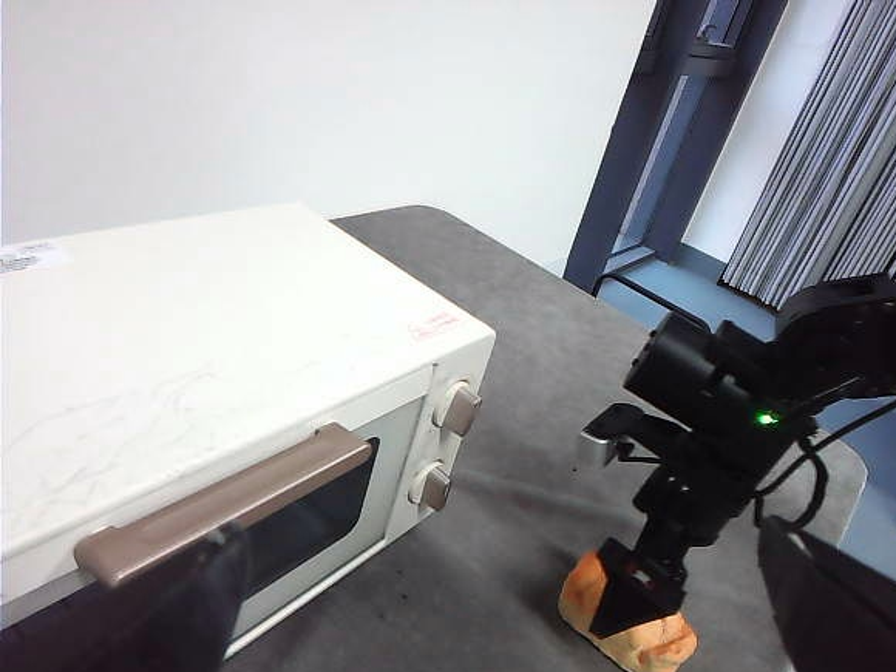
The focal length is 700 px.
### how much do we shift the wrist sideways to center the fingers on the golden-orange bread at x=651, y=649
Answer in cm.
10.4 right

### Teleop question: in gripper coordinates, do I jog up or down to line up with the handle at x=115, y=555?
down

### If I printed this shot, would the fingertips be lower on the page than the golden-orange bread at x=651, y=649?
no

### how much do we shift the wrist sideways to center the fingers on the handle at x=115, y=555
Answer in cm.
15.2 left

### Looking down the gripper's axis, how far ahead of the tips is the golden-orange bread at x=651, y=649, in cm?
30.2

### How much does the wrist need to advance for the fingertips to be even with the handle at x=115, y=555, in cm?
12.5

